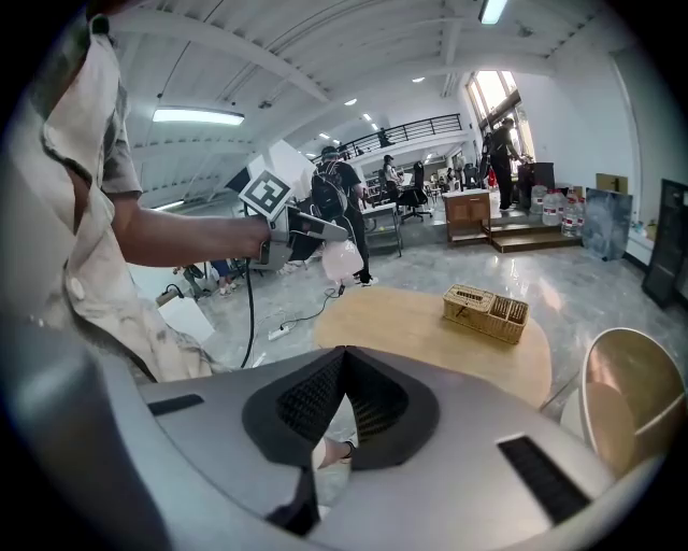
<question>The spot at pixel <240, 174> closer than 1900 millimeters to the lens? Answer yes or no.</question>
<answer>no</answer>
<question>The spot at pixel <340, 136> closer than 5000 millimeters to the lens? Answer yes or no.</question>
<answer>no</answer>
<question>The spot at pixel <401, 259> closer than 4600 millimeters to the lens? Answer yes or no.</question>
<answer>yes</answer>
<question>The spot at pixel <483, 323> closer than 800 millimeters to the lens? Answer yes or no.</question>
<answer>yes</answer>
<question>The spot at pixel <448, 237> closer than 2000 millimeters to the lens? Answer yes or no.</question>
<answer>no</answer>
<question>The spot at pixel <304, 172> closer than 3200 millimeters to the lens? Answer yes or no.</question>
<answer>no</answer>
